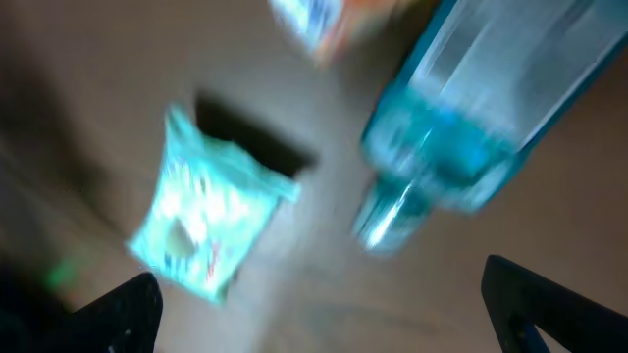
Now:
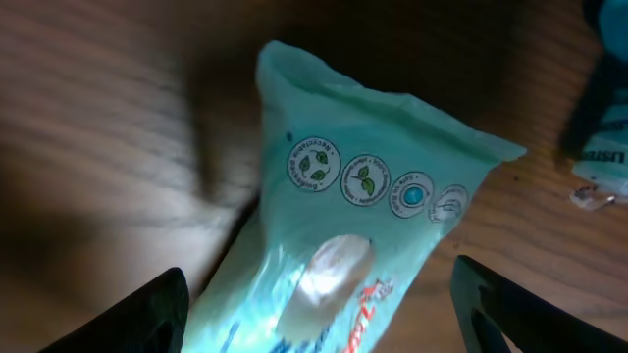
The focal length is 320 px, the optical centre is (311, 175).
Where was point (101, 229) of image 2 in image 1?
[117, 182]
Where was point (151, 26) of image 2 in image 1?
[145, 94]
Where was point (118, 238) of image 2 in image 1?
[124, 188]
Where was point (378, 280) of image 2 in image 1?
[220, 246]
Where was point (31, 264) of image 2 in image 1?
[87, 189]
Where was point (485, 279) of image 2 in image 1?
on the gripper
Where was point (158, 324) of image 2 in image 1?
on the gripper
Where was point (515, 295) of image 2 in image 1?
on the gripper
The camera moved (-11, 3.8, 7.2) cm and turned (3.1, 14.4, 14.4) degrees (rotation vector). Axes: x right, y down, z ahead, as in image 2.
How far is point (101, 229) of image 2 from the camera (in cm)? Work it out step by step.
In image 1: (117, 182)
Lens distortion: small
Without the rotation = (117, 182) rotated by (-3.1, -14.4, -14.4) degrees = (-4, 273)
Shift in x = -4 - 101 = -105 px
Pixels from centre = -4 - 311 = -315 px
Depth = (focal length × move right - pixels from centre × move ahead) / shift = (320 × (-11) - (-315) × 7.2) / (-105) = (-3520 - (-2268)) / (-105) = -1252 / (-105) = 11.9 cm
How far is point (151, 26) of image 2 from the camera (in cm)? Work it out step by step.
In image 1: (145, 94)
Lens distortion: small
Without the rotation = (145, 94) rotated by (-3.1, -14.4, -14.4) degrees = (11, 161)
Shift in x = 11 - 151 = -140 px
Pixels from centre = 11 - 311 = -300 px
Depth = (focal length × move right - pixels from centre × move ahead) / shift = (320 × (-11) - (-300) × 7.2) / (-140) = (-3520 - (-2160)) / (-140) = -1360 / (-140) = 9.7 cm
